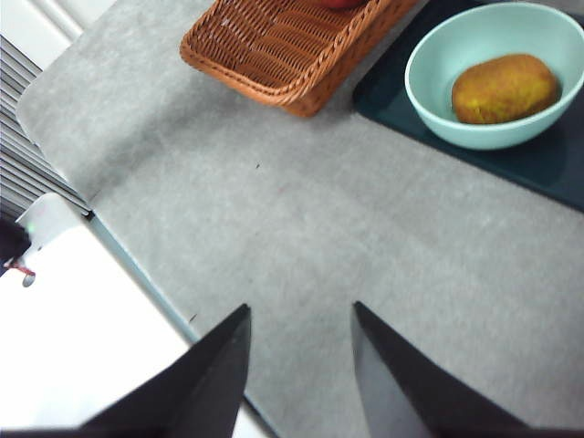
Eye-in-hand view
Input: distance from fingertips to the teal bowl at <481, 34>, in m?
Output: roughly 0.314m
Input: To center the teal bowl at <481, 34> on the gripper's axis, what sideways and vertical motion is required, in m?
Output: 0.147m to the right, then 0.090m up
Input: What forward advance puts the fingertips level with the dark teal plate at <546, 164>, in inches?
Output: roughly 7.5in
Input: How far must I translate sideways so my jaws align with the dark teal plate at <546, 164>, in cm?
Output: 18.0cm to the right
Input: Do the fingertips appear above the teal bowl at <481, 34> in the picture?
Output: no
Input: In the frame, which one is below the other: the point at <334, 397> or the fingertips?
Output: the point at <334, 397>
